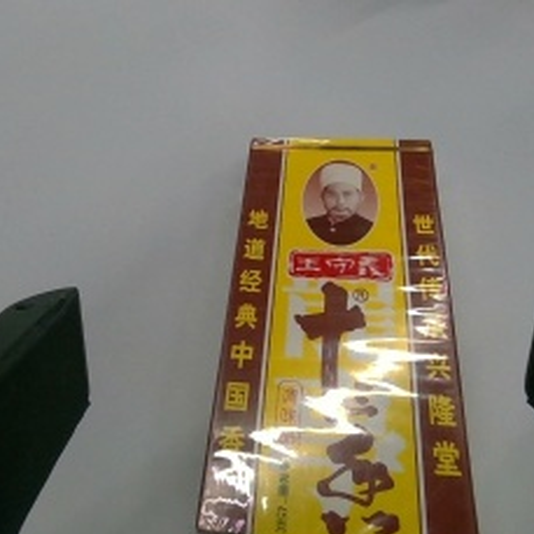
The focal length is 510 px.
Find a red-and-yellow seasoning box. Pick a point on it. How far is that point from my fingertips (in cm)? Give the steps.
Where the fingertips would meet: at (295, 313), depth ≈ 11.4 cm
Red-and-yellow seasoning box: at (339, 469), depth ≈ 11.0 cm
Ahead = object depth - fingertip depth = 11.0 - 11.4 = -0.4 cm
Right of the fingertips ≈ 0.9 cm
Down from the fingertips ≈ 3.4 cm
Straight-line distance = √(ahead² + right² + down²) = √((-0.4)² + 0.9² + 3.4²) = 3.5 cm
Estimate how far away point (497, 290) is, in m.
0.156
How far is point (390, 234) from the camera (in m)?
0.143
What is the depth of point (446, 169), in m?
0.184
